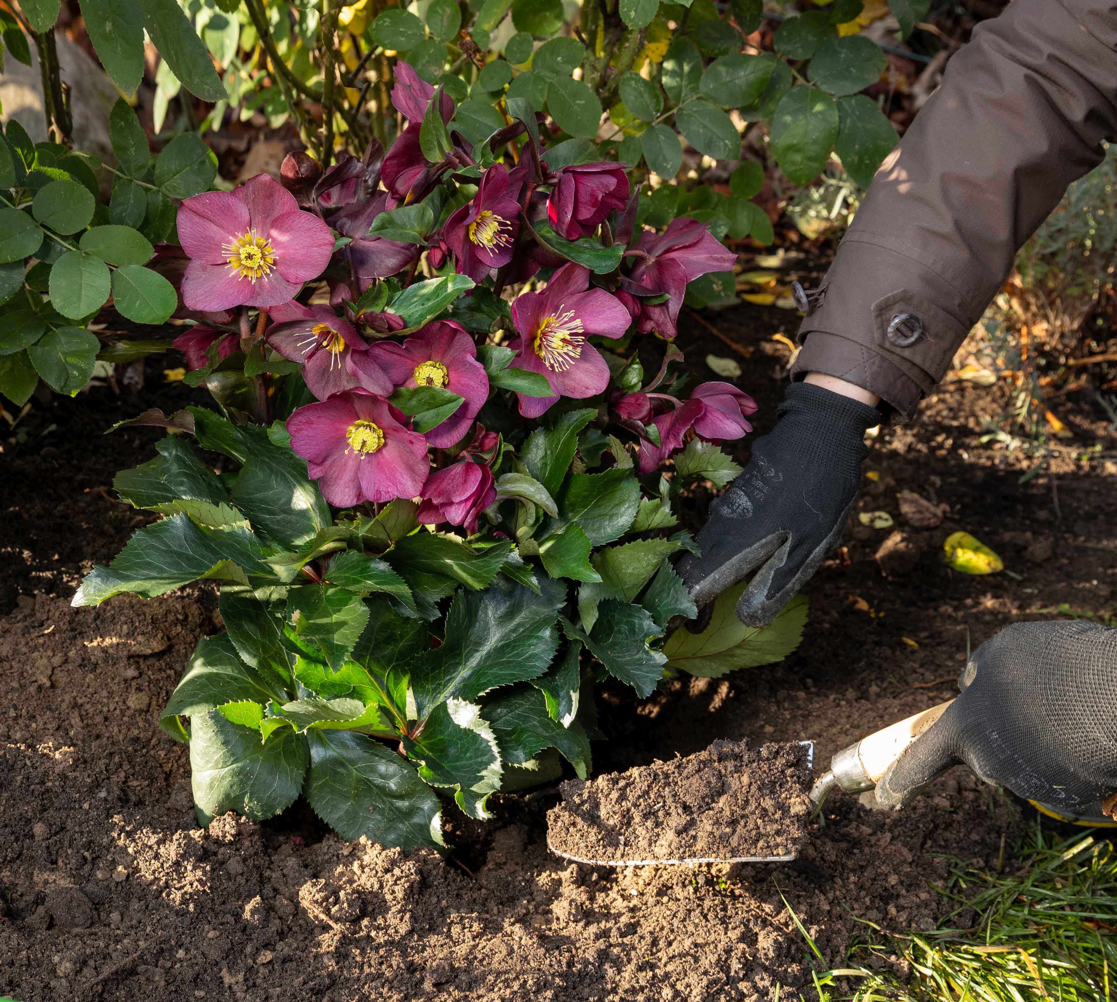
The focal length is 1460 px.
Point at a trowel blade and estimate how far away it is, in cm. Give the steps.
Location: (686, 861)
Edge pixels: (556, 855), (813, 770)
Span in pixels = sqrt((813 - 556)**2 + (855 - 770)**2) = 271 px
Real span ~ 15.5 cm
Distance = focal length * real span / span in pixels = 1460 * 15.5 / 271 = 83.5 cm
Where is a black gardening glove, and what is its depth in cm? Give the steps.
Location: (783, 504)
Edge pixels: (703, 604), (848, 399)
Span in pixels = sqrt((848 - 703)**2 + (604 - 399)**2) = 251 px
Real span ~ 15.1 cm
Distance = focal length * real span / span in pixels = 1460 * 15.1 / 251 = 87.8 cm
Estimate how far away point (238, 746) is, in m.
0.802
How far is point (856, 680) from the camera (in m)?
1.007
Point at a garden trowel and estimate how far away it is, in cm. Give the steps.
Location: (839, 773)
Edge pixels: (564, 857), (949, 703)
Span in pixels = sqrt((949 - 564)**2 + (857 - 703)**2) = 415 px
Real span ~ 24.0 cm
Distance = focal length * real span / span in pixels = 1460 * 24.0 / 415 = 84.4 cm
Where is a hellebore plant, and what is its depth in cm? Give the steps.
Location: (427, 470)
Edge pixels: (343, 833), (516, 102)
Span in pixels = sqrt((516 - 343)**2 + (833 - 102)**2) = 751 px
Real span ~ 40.3 cm
Distance = focal length * real span / span in pixels = 1460 * 40.3 / 751 = 78.3 cm
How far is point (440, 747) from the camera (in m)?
0.802
